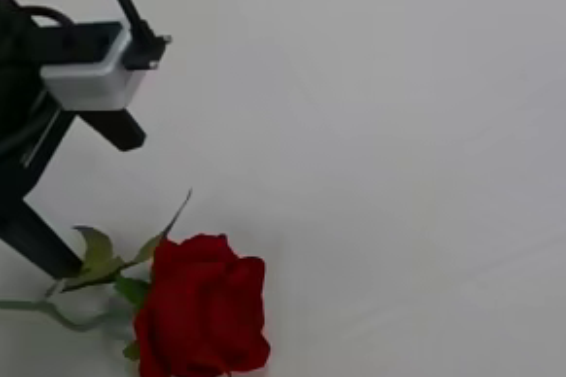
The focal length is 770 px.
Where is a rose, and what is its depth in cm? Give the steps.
Position in the image: (197, 309)
Opposite edges: (137, 315), (262, 307)
Size in pixels = √((262 − 137)² + (315 − 307)²) = 125 px
Physical size ≈ 7.1 cm
Distance = focal length × physical size / size in pixels = 770 × 7.1 / 125 = 43.7 cm
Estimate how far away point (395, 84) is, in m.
0.569
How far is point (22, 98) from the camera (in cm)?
39.9
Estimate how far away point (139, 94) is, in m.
0.626
